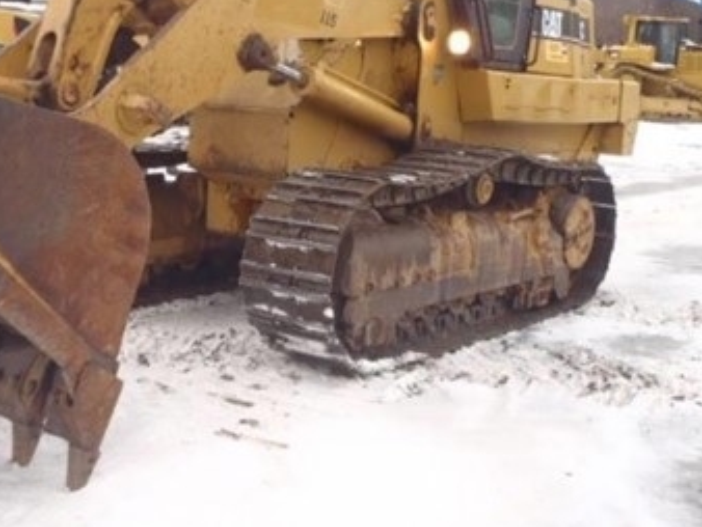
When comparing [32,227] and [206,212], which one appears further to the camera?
[206,212]

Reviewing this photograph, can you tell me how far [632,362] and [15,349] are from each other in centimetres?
345

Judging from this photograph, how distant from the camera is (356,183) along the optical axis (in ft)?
18.5

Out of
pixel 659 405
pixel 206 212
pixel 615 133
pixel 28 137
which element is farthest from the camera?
pixel 615 133

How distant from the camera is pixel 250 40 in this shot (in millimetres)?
5033

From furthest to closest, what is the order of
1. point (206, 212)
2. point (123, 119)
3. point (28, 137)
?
1. point (206, 212)
2. point (123, 119)
3. point (28, 137)

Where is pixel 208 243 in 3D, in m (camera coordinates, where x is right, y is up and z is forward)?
(-0.83, 0.11, 6.93)

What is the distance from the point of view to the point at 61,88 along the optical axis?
4.47m

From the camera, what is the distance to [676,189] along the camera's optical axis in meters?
14.7

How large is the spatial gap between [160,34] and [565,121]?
3.61 m

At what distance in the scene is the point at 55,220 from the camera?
12.3ft

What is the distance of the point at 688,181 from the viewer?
1577cm

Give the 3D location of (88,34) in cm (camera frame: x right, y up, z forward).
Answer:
(-103, 90, 459)

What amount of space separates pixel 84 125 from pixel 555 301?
433 cm

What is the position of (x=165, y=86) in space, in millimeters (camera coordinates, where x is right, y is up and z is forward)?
(-732, 700, 4651)

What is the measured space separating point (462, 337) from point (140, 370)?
1.83 metres

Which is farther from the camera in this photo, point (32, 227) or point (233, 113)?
point (233, 113)

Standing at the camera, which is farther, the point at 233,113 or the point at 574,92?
the point at 574,92

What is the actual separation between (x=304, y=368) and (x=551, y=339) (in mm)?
1689

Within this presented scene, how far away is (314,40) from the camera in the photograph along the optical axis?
18.7 ft

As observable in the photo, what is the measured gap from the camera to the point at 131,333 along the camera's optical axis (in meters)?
6.11

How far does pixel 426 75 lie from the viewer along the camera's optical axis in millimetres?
6493

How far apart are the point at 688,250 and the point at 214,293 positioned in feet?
15.9
